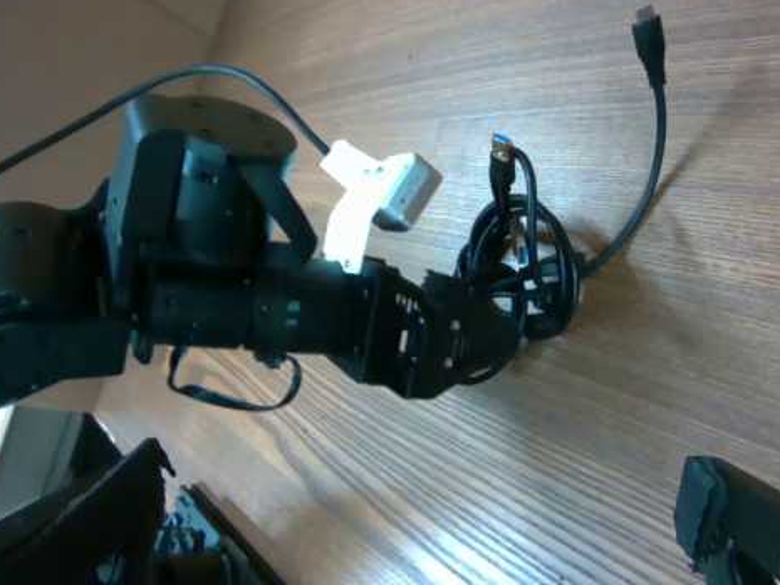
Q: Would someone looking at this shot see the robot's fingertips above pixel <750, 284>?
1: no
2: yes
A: 1
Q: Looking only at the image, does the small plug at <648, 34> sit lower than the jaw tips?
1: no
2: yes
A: 1
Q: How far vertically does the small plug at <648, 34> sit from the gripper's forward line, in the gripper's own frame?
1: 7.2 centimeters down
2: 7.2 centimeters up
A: 2
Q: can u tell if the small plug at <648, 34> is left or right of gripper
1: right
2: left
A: 1
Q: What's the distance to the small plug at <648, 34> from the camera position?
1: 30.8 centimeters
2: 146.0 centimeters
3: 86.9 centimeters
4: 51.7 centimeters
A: 1
